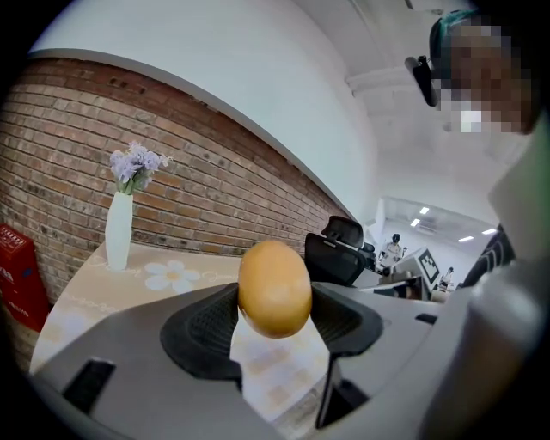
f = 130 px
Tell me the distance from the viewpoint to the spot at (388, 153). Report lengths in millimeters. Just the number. 2079
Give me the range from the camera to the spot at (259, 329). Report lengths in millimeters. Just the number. 73
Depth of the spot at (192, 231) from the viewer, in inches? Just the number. 24.7
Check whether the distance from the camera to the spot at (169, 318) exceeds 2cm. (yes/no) yes
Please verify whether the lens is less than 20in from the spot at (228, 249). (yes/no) no
